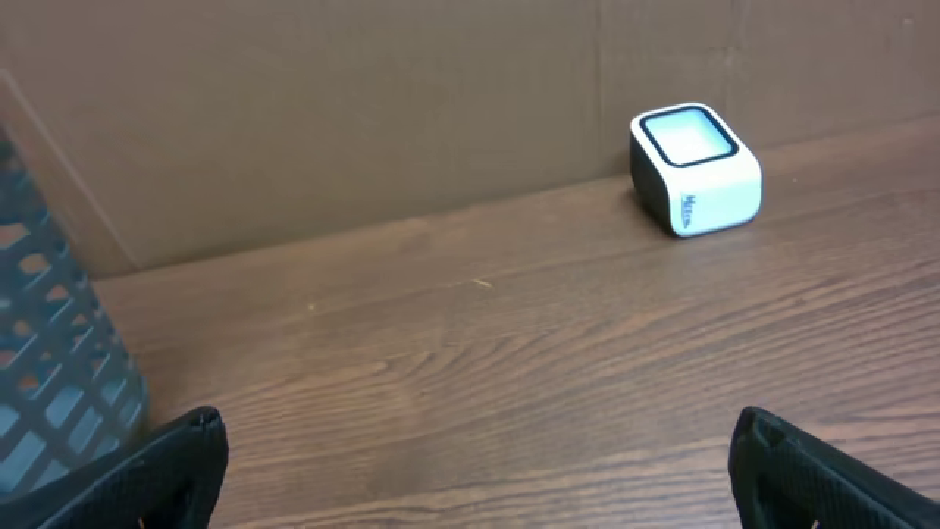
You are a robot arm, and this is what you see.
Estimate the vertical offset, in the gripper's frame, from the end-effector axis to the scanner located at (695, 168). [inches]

The gripper should go 1.5 in down.

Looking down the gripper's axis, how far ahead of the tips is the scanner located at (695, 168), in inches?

Roughly 14.3 in ahead of the tips.

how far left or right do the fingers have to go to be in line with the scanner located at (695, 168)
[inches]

That's 8.1 in right.

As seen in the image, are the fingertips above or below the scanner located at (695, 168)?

The fingertips appear below the scanner located at (695, 168) in the image.

